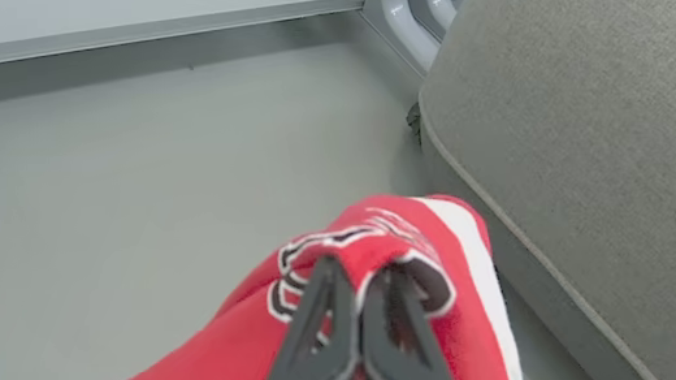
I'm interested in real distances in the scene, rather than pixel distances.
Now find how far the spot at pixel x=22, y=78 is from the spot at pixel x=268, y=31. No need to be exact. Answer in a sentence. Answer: The spot at pixel x=268, y=31 and the spot at pixel x=22, y=78 are 29 cm apart.
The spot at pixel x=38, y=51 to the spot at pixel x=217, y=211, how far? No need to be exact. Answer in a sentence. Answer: The real-world distance between the spot at pixel x=38, y=51 and the spot at pixel x=217, y=211 is approximately 21 cm.
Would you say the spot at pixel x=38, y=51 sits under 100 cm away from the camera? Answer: Yes
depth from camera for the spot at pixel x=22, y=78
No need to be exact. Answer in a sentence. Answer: The estimated depth of the spot at pixel x=22, y=78 from the camera is 64 cm.
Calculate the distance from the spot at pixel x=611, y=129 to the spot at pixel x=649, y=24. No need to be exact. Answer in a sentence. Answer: In the real scene, the spot at pixel x=611, y=129 and the spot at pixel x=649, y=24 are separated by 7 cm, point to point.
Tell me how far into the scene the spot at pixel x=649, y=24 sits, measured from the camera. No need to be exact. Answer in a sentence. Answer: The spot at pixel x=649, y=24 has a depth from the camera of 40 cm.
